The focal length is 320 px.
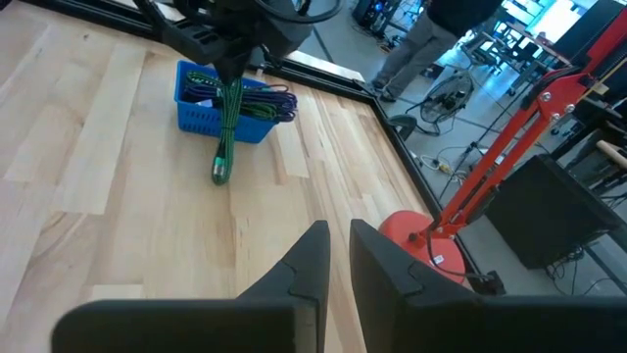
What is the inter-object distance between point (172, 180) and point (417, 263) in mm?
386

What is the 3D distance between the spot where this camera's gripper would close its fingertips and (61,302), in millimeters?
288

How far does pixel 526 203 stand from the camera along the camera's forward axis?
2279 millimetres

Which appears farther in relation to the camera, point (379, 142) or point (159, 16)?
point (379, 142)

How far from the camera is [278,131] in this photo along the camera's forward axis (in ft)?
1.893

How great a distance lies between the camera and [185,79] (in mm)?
484

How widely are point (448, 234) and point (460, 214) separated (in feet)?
0.140

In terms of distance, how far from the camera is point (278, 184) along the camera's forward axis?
482mm

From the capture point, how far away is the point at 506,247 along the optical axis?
90.93 inches

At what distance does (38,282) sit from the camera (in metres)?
0.270

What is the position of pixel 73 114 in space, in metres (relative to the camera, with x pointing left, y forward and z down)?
(0.306, 0.405, -0.082)

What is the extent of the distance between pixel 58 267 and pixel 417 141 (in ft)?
9.885

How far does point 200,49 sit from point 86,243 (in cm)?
22.2

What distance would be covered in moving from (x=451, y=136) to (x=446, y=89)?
1.714 feet

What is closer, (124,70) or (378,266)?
(378,266)

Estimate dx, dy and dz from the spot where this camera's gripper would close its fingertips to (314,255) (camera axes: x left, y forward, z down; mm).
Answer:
(10, -33, 0)

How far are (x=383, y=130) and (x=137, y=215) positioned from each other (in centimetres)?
57.5

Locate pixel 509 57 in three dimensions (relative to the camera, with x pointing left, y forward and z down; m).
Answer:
(-2.909, 4.610, -1.767)

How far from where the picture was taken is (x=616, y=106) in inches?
95.63

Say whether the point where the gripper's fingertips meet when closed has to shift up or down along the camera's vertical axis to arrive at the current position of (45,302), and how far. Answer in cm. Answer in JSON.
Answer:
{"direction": "down", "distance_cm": 8.6}

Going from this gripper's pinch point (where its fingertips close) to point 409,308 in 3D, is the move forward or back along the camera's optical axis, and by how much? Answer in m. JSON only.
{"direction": "back", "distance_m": 0.050}

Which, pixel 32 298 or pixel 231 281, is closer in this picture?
pixel 32 298

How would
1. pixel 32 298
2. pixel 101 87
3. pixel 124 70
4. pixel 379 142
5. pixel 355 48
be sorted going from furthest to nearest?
pixel 355 48 > pixel 379 142 > pixel 124 70 > pixel 101 87 > pixel 32 298

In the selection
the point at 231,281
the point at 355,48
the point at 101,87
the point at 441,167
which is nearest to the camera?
the point at 231,281

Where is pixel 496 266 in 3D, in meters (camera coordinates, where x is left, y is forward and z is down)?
(-1.230, 2.098, 0.587)

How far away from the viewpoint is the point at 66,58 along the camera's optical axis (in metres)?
0.468

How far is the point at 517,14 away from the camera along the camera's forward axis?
179.49 inches
